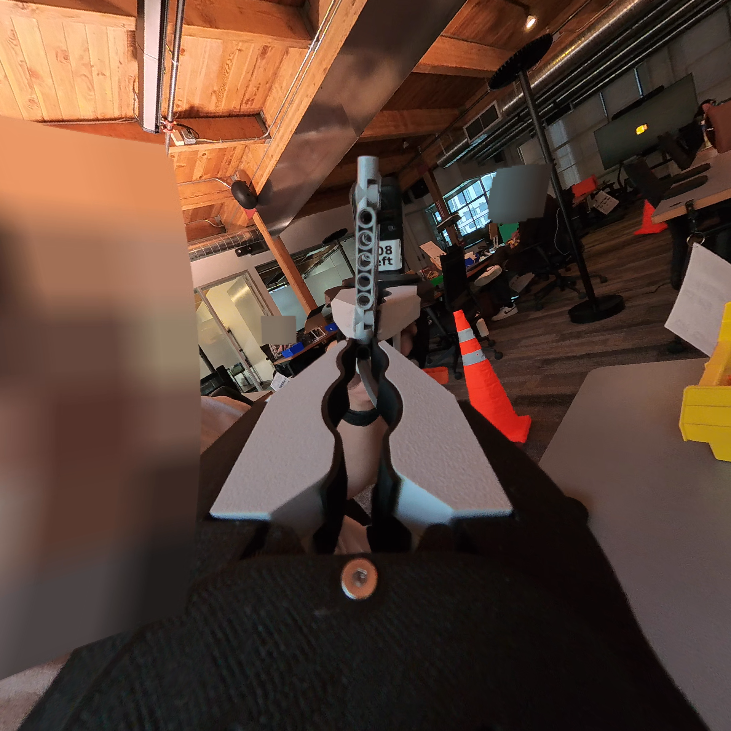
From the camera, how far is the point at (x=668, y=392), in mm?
449 millimeters.
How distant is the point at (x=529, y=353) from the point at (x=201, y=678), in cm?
280.1 centimeters.
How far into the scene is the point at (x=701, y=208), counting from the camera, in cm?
108.1 centimeters.
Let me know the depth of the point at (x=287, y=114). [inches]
135.7 inches.
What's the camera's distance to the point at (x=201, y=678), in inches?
1.6 inches.
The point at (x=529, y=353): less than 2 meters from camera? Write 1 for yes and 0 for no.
0
